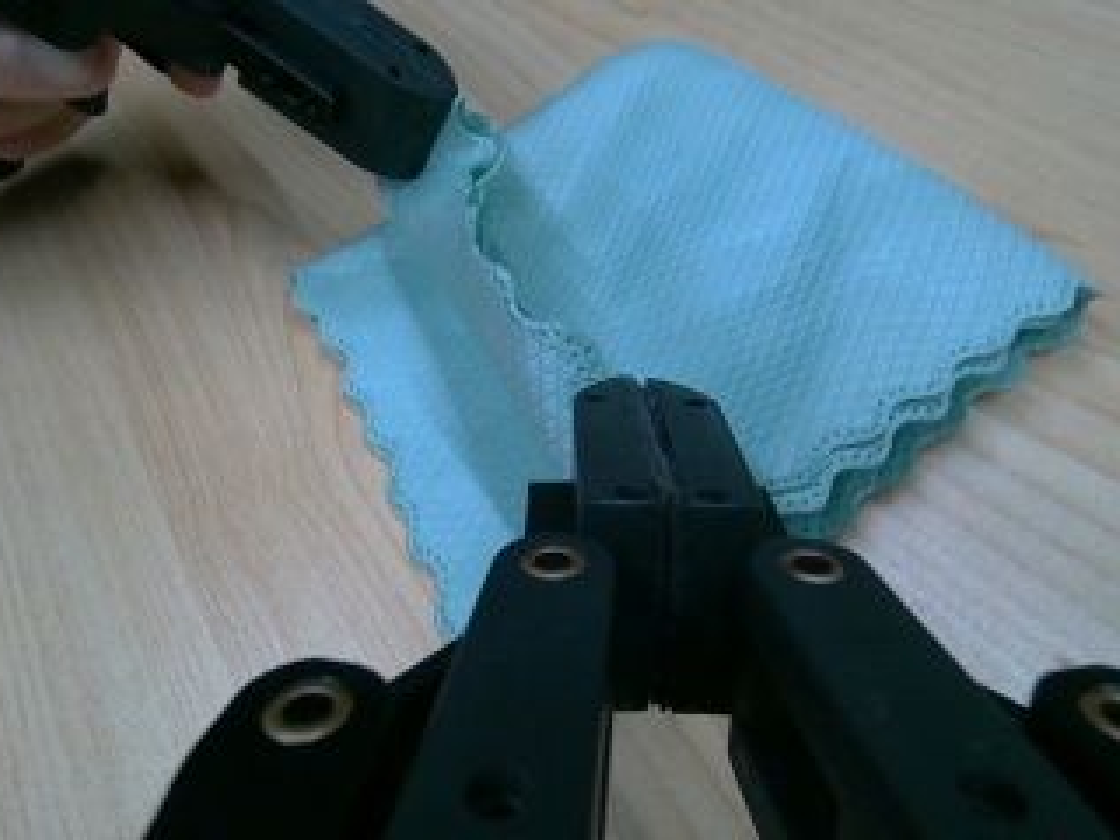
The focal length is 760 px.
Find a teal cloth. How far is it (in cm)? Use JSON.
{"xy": [677, 236], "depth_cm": 16.0}
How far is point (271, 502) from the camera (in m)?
0.149
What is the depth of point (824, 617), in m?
0.065
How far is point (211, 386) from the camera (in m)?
0.170
